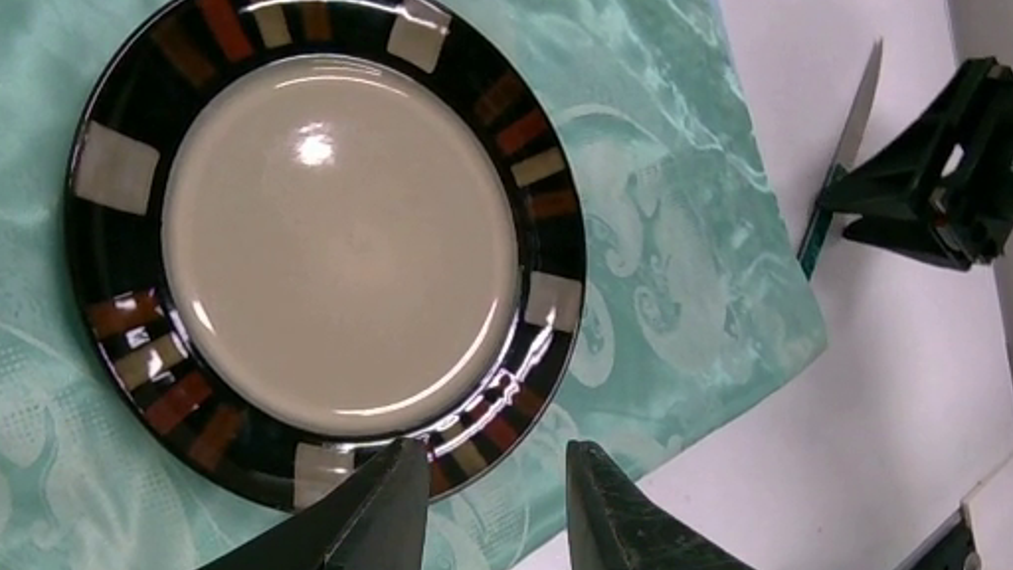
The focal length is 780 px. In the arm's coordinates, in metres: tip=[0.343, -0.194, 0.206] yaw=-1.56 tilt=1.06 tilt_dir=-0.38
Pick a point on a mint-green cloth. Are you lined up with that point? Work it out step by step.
Mint-green cloth: at (26, 481)
Spot straight below the gripper: (245, 431)
Gap right in the picture ≈ -0.072 m
Gap up in the picture ≈ -0.015 m
Picture right, in the arm's axes = (cos(yaw), sin(yaw)) = (cos(-1.56), sin(-1.56)) = (0.011, -1.000)
Picture up, in the arm's axes = (-sin(yaw), cos(yaw)) = (1.000, 0.011)
Move = gap right × picture right + gap up × picture up = -0.072 × (0.011, -1.000) + (-0.015) × (1.000, 0.011) = (-0.016, 0.072) m
New position = tip + move = (0.343, -0.194) + (-0.016, 0.072) = (0.327, -0.122) m
Distance to move = √((-0.016)² + 0.072²) = 0.074 m
Lined up (within 0.02 m)? 0.074 ≥ 0.02, so no
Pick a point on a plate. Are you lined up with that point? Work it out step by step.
Plate: at (325, 234)
Spot straight below the gripper: (245, 431)
Gap right in the picture ≈ 0.032 m
Gap up in the picture ≈ 0.082 m
Picture right, in the arm's axes = (cos(yaw), sin(yaw)) = (cos(-1.56), sin(-1.56)) = (0.011, -1.000)
Picture up, in the arm's axes = (-sin(yaw), cos(yaw)) = (1.000, 0.011)
Move = gap right × picture right + gap up × picture up = 0.032 × (0.011, -1.000) + 0.082 × (1.000, 0.011) = (0.082, -0.031) m
New position = tip + move = (0.343, -0.194) + (0.082, -0.031) = (0.425, -0.225) m
Distance to move = √(0.082² + (-0.031)²) = 0.088 m
Lined up (within 0.02 m)? 0.088 ≥ 0.02, so no
